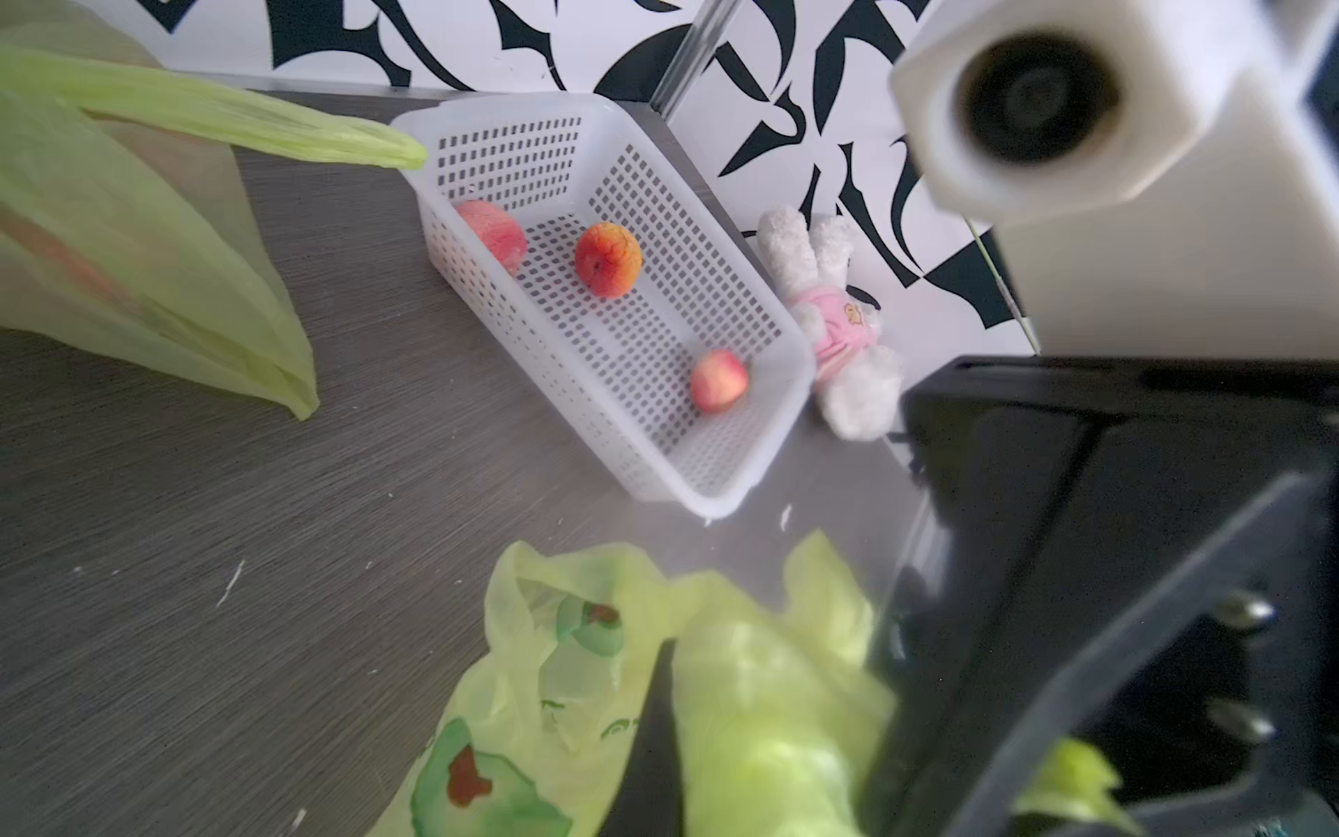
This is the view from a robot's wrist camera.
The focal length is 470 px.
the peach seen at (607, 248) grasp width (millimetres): 66
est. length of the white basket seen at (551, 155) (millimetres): 358
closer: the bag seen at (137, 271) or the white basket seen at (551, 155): bag
